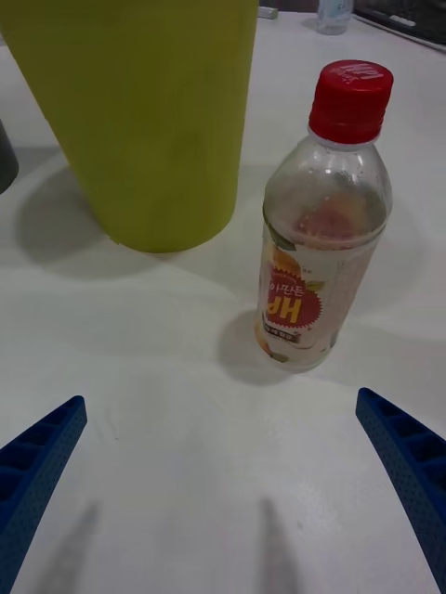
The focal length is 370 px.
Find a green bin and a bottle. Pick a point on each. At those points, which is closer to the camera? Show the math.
Green bin: pixel (139, 112), depth ≈ 25.2 cm
Bottle: pixel (321, 231), depth ≈ 17.8 cm
Compare the depths: 17.8 < 25.2
Closer: bottle
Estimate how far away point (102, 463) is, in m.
0.253
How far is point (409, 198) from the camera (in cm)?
40.4
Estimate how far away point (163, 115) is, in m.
0.258
